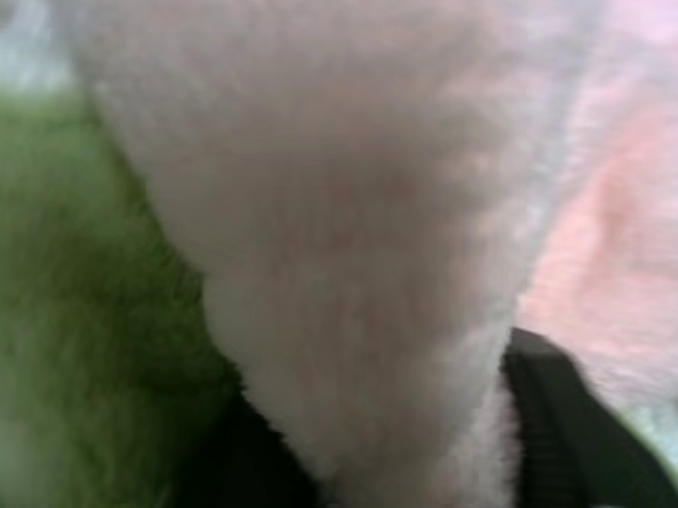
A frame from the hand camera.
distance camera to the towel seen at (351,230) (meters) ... 0.058
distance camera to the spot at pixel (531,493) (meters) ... 0.063
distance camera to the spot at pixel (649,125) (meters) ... 0.098
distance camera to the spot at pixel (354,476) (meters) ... 0.061
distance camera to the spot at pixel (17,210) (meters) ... 0.075
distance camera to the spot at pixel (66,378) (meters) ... 0.071
